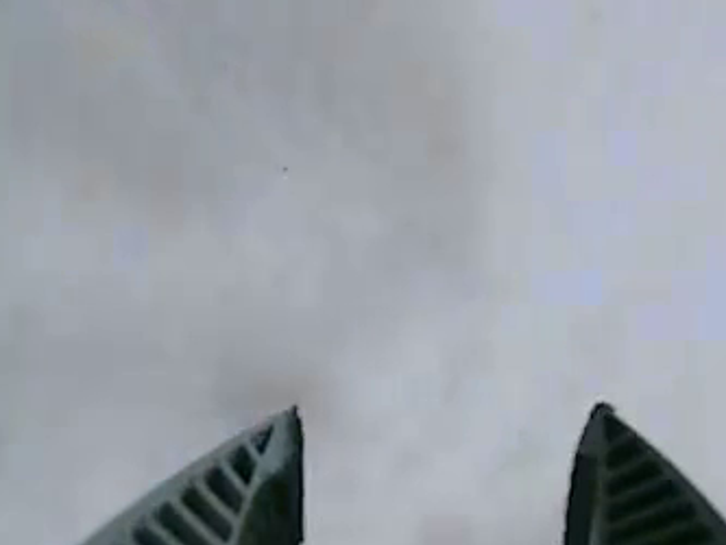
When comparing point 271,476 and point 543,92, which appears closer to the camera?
point 271,476

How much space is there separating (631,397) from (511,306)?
0.081 feet

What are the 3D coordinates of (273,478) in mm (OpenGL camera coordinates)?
(-10, -24, -114)

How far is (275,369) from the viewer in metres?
0.151

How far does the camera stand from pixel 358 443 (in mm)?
154

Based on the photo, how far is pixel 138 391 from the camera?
14.9 centimetres

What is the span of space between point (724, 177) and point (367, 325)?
59 millimetres

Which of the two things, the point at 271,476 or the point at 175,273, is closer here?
the point at 271,476

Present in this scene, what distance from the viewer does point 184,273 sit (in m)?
0.146

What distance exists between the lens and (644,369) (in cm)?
15.7

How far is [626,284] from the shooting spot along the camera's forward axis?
0.154m

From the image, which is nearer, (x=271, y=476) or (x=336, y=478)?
(x=271, y=476)

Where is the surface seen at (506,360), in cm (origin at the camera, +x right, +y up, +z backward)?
(2.2, -1.4, -15.4)

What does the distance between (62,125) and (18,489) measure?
0.055 metres

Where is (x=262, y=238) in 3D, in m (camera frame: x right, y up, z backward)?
(-0.015, 0.005, -0.147)

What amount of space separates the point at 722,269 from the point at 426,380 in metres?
0.049

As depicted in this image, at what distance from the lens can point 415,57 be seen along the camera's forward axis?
145mm

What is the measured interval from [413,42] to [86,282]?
0.059 metres

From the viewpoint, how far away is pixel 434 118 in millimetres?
147

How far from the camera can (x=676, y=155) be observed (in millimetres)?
152

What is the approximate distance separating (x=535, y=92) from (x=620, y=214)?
23mm
